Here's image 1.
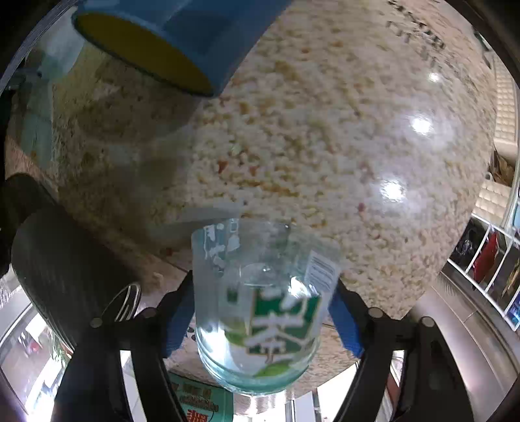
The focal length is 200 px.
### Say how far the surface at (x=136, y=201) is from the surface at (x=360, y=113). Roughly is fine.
7in

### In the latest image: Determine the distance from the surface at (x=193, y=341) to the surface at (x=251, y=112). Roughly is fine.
9in

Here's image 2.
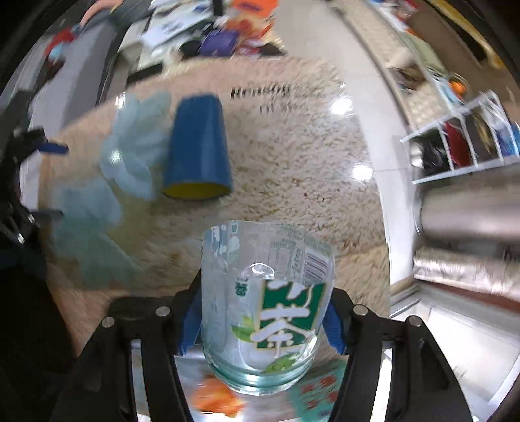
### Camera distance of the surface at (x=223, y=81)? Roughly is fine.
11in

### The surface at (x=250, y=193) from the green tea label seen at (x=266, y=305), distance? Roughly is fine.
9in

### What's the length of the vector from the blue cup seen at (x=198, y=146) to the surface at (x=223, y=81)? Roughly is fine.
7in

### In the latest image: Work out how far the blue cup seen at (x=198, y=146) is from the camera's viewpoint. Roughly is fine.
8in

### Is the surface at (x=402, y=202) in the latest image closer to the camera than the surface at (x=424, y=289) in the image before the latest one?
No

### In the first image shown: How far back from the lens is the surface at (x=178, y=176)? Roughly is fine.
5in

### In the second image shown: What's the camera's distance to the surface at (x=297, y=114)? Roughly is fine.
12in

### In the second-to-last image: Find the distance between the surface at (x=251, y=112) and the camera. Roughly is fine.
4in

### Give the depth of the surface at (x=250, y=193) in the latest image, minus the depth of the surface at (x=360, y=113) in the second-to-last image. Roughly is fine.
7in

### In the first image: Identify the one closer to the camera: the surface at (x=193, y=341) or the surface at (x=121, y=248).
The surface at (x=121, y=248)

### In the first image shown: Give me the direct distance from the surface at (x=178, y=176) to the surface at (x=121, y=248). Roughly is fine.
3in

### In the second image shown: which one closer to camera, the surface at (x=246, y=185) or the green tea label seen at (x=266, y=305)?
The green tea label seen at (x=266, y=305)

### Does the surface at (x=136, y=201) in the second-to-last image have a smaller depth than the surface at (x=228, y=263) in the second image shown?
No

